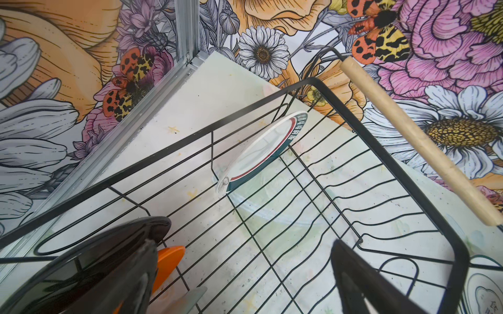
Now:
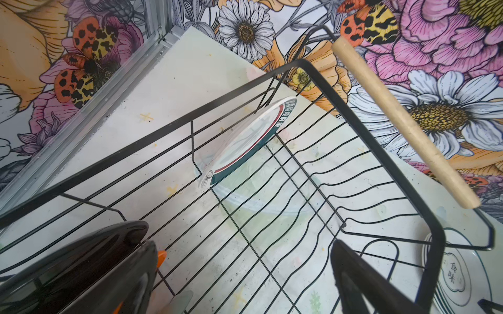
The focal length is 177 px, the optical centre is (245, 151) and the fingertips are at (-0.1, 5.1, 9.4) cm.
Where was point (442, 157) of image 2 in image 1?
[458, 171]
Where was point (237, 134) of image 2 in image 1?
[252, 143]
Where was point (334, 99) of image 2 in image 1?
[345, 113]
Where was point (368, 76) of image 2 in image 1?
[376, 91]
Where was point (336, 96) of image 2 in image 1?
[347, 111]
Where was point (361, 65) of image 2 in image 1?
[369, 82]
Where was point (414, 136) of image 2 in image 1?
[425, 150]
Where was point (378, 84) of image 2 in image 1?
[386, 99]
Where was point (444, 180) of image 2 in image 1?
[462, 194]
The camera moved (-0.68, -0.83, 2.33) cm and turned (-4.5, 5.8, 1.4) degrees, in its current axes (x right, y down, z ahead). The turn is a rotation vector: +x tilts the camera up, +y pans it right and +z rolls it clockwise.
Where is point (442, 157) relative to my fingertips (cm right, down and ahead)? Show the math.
In image 1: (458, 171)
Lens distortion: small
Corrected for the turn = (458, 171) rotated by (4.5, -5.8, -1.4) degrees = (418, 151)
Shift in x = 418 - 442 = -24 px
Pixels from centre = 418 - 245 = 173 px
Depth = (focal length · move right - pixels from centre · move ahead) / shift = (177 · (-0.68) - 173 · 2.33) / (-24) = (-120.36 - 403.09) / (-24) = -523.45 / (-24) = 21.8 cm
Right of the camera ≈ 24.5 cm
Down from the camera ≈ 0.7 cm
From the fingertips = (right, down, depth) - fingertips = (24.5, 0.7, 21.8) - (-0.1, 5.1, 9.4) = (24.6, -4.4, 12.4) cm
Between the fingers? no
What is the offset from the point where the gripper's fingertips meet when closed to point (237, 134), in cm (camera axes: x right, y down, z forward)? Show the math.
In image 1: (252, 143)
Lens distortion: small
Corrected for the turn = (252, 143) rotated by (4.5, -5.8, -1.4) degrees = (234, 129)
Shift in y = 129 - 134 = -5 px, too small to triangulate
Estimated depth ≈ 19.3 cm
Right of the camera = (x - centre x) · depth / focal length = (237 - 245) · 19.3 / 177 = -0.9 cm
Down from the camera = (y - centre y) · depth / focal length = (134 - 151) · 19.3 / 177 = -1.9 cm
From the fingertips = (right, down, depth) - fingertips = (-0.9, -1.9, 19.3) - (-0.1, 5.1, 9.4) = (-0.8, -7.0, 9.9) cm
Between the fingers? no
